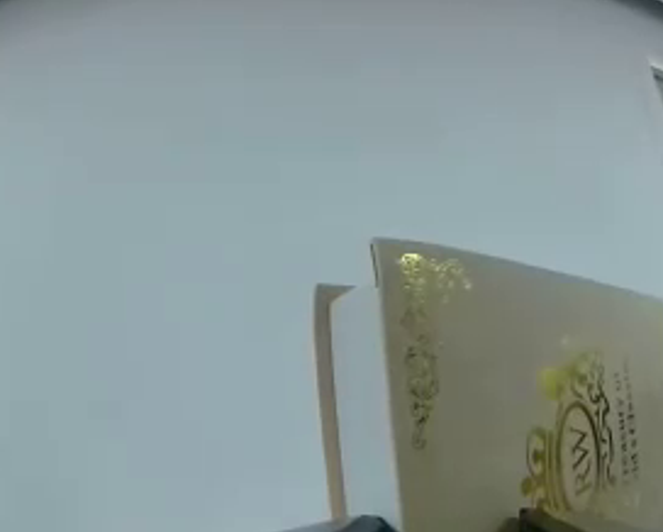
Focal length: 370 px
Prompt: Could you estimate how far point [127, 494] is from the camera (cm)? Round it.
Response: 67 centimeters

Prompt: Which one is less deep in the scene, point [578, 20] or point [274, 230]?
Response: point [274, 230]

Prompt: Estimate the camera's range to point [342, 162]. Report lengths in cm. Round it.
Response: 87 centimeters

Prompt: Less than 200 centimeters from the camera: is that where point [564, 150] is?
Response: yes

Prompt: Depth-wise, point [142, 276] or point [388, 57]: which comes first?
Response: point [142, 276]

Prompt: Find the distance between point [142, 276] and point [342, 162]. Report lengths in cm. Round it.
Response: 51 centimeters

